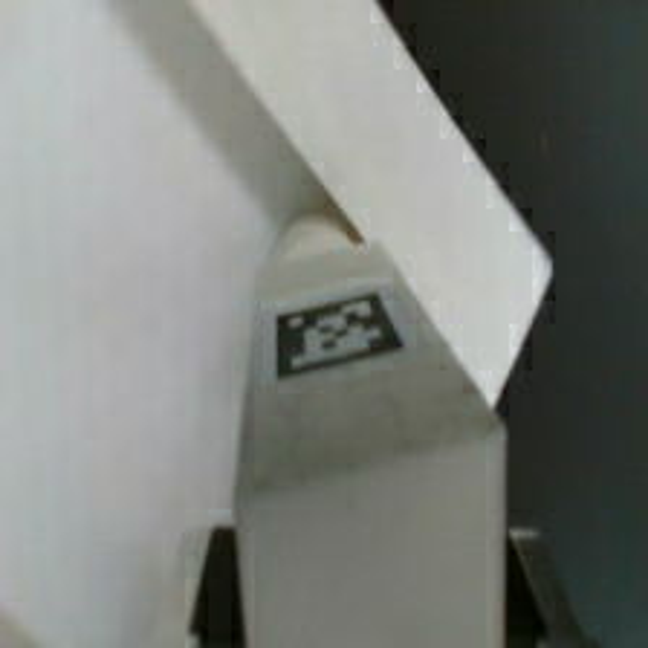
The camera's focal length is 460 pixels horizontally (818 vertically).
From the viewpoint of this photo, the spot at pixel (7, 36) is 12.5 centimeters away.
From where the picture was taken, the spot at pixel (169, 504) is about 14.9 centimeters away.
The scene depth at the spot at pixel (241, 273) is 14.1 centimeters.
The distance between the camera and the spot at pixel (94, 556) comes out to 14.9 centimeters.
From where the picture was taken, the spot at pixel (88, 120) is about 13.0 centimeters away.
The distance between the lens and the spot at pixel (238, 357) is 14.5 centimeters.
In camera coordinates, the spot at pixel (175, 70) has a depth of 13.1 centimeters.
